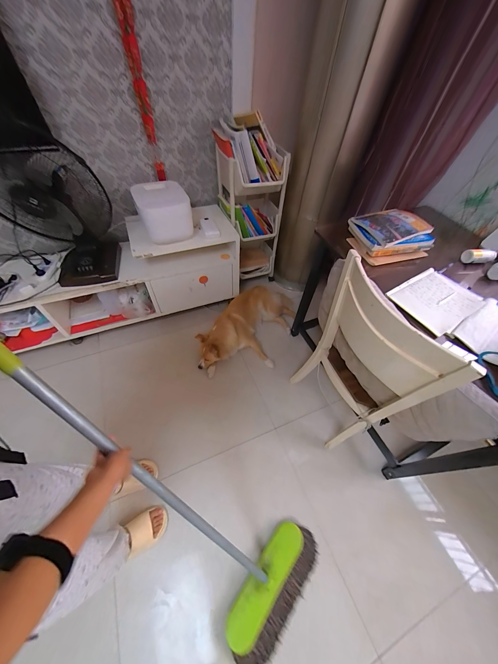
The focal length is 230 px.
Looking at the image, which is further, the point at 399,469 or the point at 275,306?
the point at 275,306

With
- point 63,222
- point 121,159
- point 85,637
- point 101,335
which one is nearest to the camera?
point 85,637

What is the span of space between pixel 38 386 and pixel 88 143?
51.37 inches

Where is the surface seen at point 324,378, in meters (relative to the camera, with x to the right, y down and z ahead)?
(0.412, 0.256, 1.268)

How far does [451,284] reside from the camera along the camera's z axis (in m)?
0.73

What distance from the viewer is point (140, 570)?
0.83m

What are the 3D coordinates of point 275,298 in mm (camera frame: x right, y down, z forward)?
(178, -228, 1565)

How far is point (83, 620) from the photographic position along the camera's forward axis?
73.8 centimetres

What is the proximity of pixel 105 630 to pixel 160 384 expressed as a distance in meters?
0.85

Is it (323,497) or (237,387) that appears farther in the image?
(237,387)

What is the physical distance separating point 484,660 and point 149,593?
117.5cm

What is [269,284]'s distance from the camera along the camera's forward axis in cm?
180.7

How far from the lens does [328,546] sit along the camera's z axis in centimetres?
88.3

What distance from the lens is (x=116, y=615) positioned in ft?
2.47

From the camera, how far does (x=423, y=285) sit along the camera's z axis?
29.06 inches

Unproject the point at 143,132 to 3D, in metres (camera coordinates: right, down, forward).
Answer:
(-0.531, -1.008, 1.168)

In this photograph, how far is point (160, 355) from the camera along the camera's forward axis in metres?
1.43

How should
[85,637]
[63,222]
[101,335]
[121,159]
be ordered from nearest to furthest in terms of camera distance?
[85,637] → [63,222] → [121,159] → [101,335]

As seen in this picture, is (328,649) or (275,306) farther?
(275,306)

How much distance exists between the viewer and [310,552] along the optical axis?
0.88 m

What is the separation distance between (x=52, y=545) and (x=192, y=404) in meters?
0.91

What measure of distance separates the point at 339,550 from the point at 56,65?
2.18m

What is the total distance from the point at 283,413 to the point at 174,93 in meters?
1.69
